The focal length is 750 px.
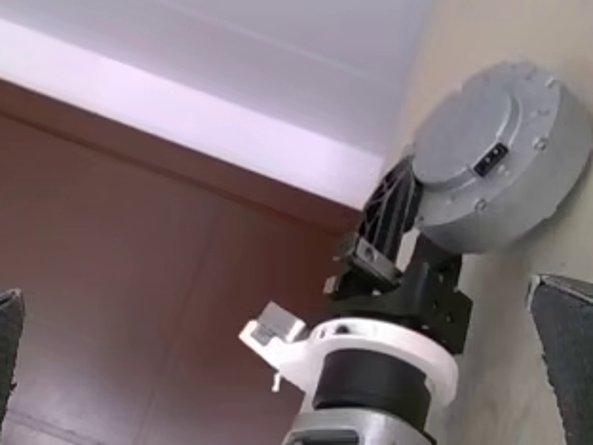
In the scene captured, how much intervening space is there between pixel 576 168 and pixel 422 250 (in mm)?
72

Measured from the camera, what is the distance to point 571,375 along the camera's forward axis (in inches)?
3.85

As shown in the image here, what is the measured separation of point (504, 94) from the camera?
345 millimetres

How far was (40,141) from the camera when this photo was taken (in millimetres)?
1154

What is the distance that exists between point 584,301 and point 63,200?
112.5 cm

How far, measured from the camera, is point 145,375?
1.126 meters

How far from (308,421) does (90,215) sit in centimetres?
91.2

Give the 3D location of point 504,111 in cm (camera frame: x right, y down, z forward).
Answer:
(9.0, -4.8, 33.7)

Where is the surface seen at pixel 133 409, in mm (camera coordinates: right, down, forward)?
(-247, 286, 1115)

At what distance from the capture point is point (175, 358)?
1140mm

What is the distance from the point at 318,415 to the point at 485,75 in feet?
0.588

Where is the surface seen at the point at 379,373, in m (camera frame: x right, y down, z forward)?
(0.033, 0.061, 0.308)

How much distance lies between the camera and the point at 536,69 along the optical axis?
0.346 m

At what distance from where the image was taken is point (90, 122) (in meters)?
1.182

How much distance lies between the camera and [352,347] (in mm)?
316

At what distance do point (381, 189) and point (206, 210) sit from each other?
0.837 meters

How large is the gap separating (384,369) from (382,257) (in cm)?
5.3

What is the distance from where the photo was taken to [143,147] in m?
1.194
